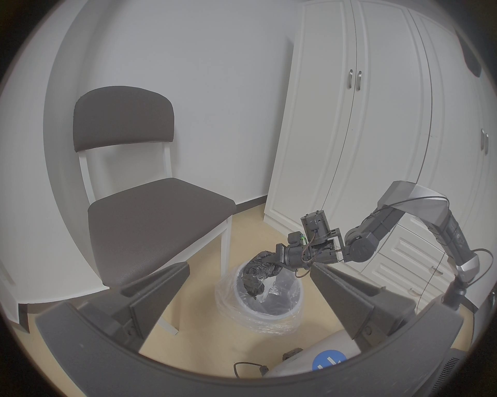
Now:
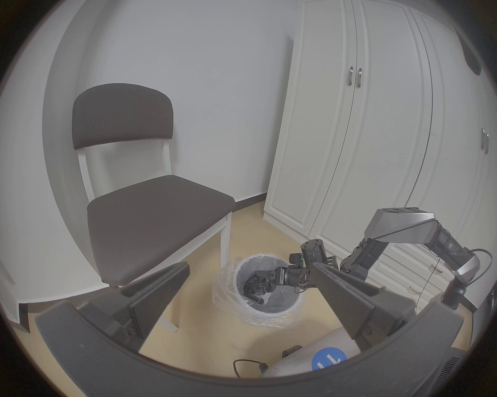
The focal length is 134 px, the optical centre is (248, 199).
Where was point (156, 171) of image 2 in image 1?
[156, 174]
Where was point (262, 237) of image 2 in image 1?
[262, 240]
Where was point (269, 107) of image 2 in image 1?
[269, 110]
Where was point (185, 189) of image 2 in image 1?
[186, 192]
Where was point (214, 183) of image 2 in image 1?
[215, 186]
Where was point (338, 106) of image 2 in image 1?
[338, 109]
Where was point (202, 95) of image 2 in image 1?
[203, 98]
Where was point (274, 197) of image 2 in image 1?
[274, 200]
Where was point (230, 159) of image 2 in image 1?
[231, 162]
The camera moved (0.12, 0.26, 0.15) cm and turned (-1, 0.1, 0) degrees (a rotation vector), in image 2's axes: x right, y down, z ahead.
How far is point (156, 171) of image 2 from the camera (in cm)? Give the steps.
In image 1: (156, 174)
Lens distortion: too large to triangulate
Depth by eye ≈ 58.8 cm
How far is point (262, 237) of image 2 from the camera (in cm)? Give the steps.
In image 1: (262, 240)
Lens distortion: small
With the camera's turn undone = (262, 240) rotated by (1, -0.1, 0) degrees = (262, 237)
Shift in x = 262 - 262 = 0 px, too small to triangulate
Depth by eye ≈ 91.8 cm
